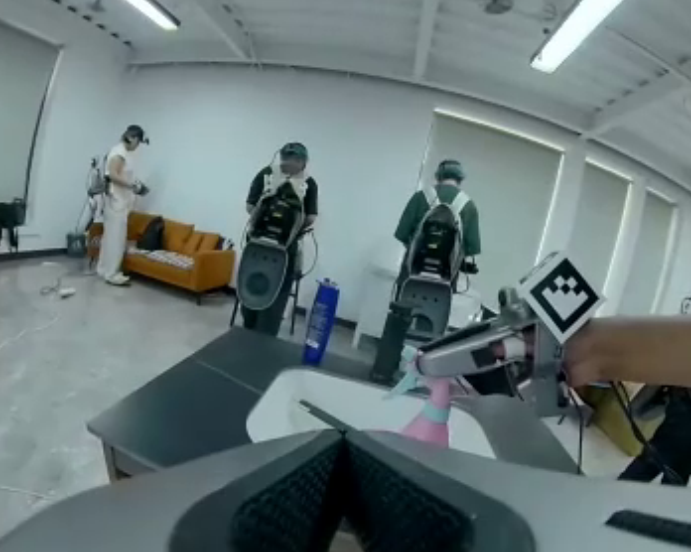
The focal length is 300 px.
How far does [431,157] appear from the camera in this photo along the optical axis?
122.51 inches

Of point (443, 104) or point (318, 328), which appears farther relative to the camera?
point (443, 104)

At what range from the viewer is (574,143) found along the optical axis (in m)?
2.80

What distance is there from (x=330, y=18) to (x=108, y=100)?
3296 millimetres

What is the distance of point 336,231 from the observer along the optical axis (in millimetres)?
3299

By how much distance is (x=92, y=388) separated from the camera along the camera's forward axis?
4.481 feet

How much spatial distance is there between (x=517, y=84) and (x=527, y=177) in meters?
1.02

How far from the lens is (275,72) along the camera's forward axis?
3.15m

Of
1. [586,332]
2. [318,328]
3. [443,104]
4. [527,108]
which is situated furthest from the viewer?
[443,104]

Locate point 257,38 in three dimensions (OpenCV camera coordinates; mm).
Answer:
(-1018, -2714, 2849)

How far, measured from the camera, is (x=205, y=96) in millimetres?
3282

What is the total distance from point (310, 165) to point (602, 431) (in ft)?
12.99

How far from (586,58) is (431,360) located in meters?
3.07

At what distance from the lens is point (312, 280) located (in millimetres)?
3393

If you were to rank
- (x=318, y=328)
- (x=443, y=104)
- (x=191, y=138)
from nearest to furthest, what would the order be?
(x=318, y=328), (x=443, y=104), (x=191, y=138)

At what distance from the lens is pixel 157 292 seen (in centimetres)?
296.7

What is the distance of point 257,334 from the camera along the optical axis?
2.570 feet

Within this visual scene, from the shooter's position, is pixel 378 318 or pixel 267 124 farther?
pixel 267 124

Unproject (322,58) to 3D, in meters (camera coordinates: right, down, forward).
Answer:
(-0.258, -2.376, 2.862)

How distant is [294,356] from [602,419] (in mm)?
3009

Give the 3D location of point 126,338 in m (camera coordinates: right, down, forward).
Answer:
(-1.664, 0.469, 1.966)

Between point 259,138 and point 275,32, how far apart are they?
1.19 meters
